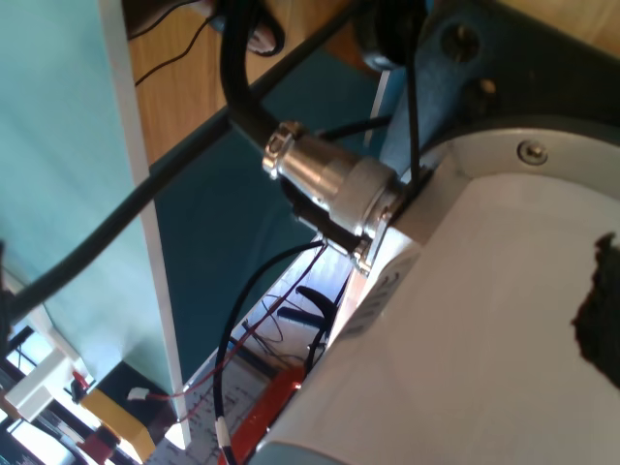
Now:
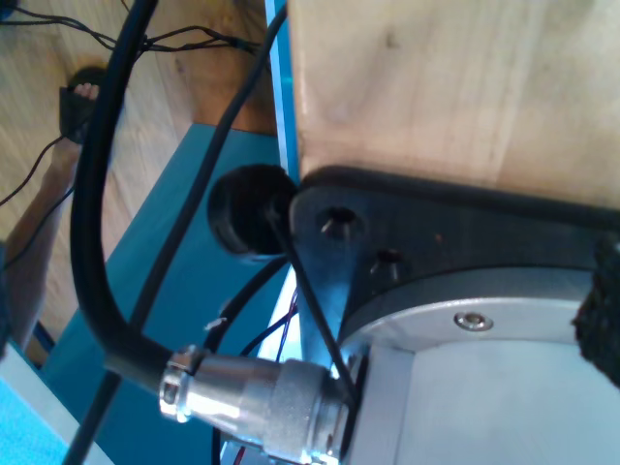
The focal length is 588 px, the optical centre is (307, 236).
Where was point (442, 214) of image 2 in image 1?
[543, 51]
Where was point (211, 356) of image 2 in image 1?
[310, 135]
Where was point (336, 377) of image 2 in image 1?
[403, 177]
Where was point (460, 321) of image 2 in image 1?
[522, 151]
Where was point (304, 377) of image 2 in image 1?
[377, 170]
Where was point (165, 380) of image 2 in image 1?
[274, 135]
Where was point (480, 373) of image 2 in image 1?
[521, 189]
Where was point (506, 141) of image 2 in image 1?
[615, 0]
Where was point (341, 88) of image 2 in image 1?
out of view
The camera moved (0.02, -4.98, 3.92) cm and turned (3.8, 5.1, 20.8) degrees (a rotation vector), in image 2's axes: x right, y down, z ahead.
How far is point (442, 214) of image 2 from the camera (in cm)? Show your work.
Match in image 1: (543, 51)
Lens distortion: small
Corrected for the turn = (543, 51) rotated by (-3.8, -5.1, -20.8) degrees = (411, 38)
Disparity in y = 38 − 214 = -176 px
Pixels from centre = 38 − 236 = -198 px
Depth = (focal length × move down − pixels from centre × move ahead) / disparity = (588 × (-4.98) − (-198) × 3.92) / (-176) = (-2928.24 − (-776.16)) / (-176) = -2152.08 / (-176) = 12.2 cm
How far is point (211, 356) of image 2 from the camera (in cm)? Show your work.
Match in image 1: (310, 135)
Lens distortion: small
Corrected for the turn = (310, 135) rotated by (-3.8, -5.1, -20.8) degrees = (230, 188)
Disparity in y = 188 − 356 = -168 px
Pixels from centre = 188 − 236 = -48 px
Depth = (focal length × move down − pixels from centre × move ahead) / disparity = (588 × (-4.98) − (-48) × 3.92) / (-168) = (-2928.24 − (-188.16)) / (-168) = -2740.08 / (-168) = 16.3 cm
